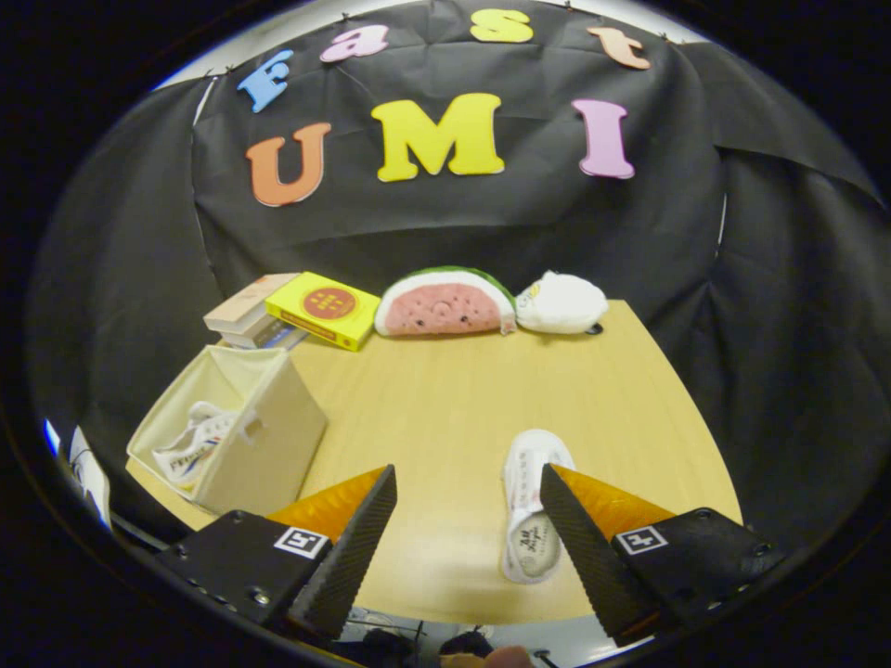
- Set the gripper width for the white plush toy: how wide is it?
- 19.5 cm
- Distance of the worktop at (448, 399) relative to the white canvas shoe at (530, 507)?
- 27.9 cm
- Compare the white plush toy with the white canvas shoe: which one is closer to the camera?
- the white canvas shoe
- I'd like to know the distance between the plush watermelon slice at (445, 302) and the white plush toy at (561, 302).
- 23.1 cm
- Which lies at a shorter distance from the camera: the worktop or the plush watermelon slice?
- the worktop
